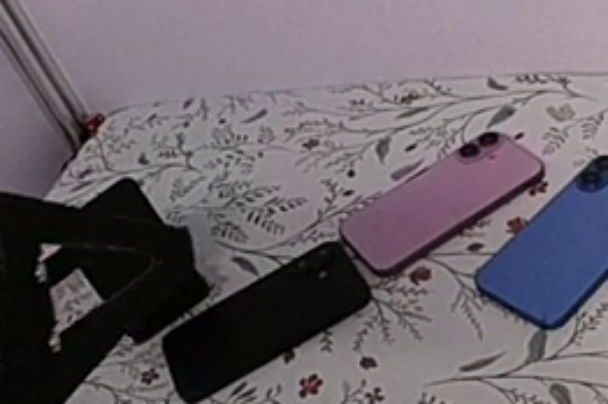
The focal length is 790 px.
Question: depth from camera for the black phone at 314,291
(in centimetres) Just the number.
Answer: 54.0

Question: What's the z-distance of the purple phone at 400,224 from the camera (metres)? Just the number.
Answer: 0.555

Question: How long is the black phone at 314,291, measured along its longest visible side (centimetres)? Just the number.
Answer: 14.5

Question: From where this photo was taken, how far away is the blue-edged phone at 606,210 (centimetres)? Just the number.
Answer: 50.0

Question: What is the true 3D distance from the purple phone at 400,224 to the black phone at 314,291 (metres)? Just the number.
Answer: 0.078

